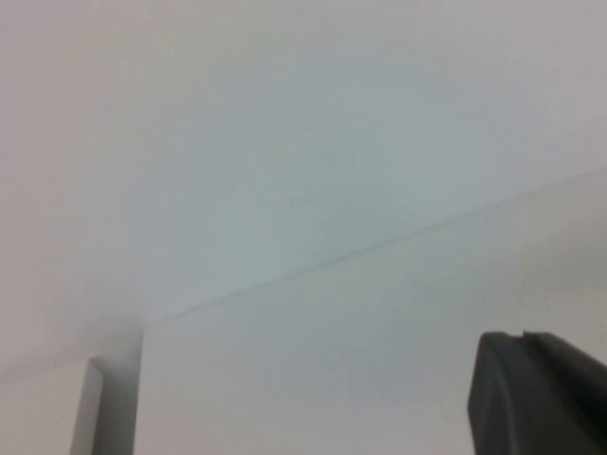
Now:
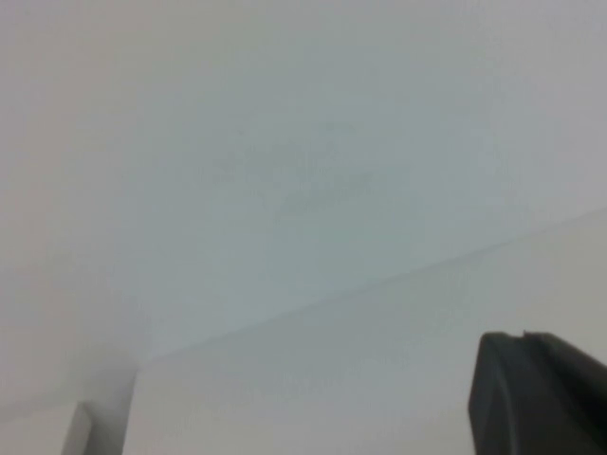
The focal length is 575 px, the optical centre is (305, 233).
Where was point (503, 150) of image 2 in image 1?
[515, 112]
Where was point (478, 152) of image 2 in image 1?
[489, 115]
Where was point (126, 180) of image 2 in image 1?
[112, 161]
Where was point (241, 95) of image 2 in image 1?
[232, 67]
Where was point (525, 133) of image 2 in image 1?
[541, 93]
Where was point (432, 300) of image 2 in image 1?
[436, 272]
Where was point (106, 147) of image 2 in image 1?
[87, 128]
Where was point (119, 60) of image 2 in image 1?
[92, 35]
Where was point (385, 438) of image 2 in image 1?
[392, 429]
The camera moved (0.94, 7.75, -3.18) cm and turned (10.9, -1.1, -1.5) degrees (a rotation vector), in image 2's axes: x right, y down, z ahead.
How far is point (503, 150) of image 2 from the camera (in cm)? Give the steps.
Match in image 1: (515, 112)
Lens distortion: small
With the camera's turn undone = (515, 112) rotated by (-10.9, 1.1, 1.5) degrees = (525, 228)
Parallax in y = 228 - 150 = 78 px
Pixels from centre = 228 - 233 = -5 px
Depth = (focal length · move down - pixels from centre · move ahead) / parallax = (575 · 7.75 - (-5) · (-3.18)) / 78 = (4456.25 - 15.9) / 78 = 4440.35 / 78 = 56.9 cm
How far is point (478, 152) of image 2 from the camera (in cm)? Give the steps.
Match in image 1: (489, 115)
Lens distortion: small
With the camera's turn undone = (489, 115) rotated by (-10.9, 1.1, 1.5) degrees = (499, 231)
Parallax in y = 231 - 152 = 79 px
Pixels from centre = 231 - 233 = -2 px
Depth = (focal length · move down - pixels from centre · move ahead) / parallax = (575 · 7.75 - (-2) · (-3.18)) / 79 = (4456.25 - 6.36) / 79 = 4449.89 / 79 = 56.3 cm
